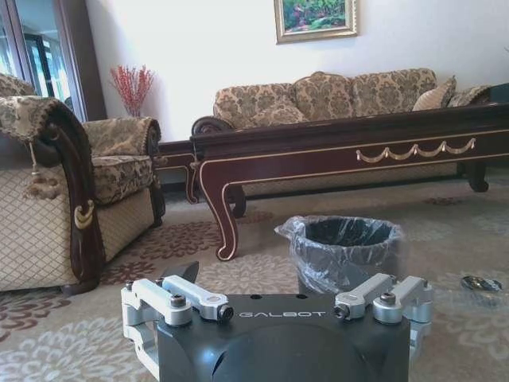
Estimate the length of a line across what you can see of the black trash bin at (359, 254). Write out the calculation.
True size ~ 22.4 cm
Edges: (290, 254), (406, 254)
Size in the image = 406 - 290 = 116 px
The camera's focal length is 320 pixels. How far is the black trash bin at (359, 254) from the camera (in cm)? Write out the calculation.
Distance = focal length * true size / size in the image = 320 * 22.4 / 116 = 61.8 cm
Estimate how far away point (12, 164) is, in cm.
91.6
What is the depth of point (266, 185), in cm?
231.3
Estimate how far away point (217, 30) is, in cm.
305.7
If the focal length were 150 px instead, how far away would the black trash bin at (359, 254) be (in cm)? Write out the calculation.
Distance = focal length * true size / size in the image = 150 * 22.4 / 116 = 29.0 cm
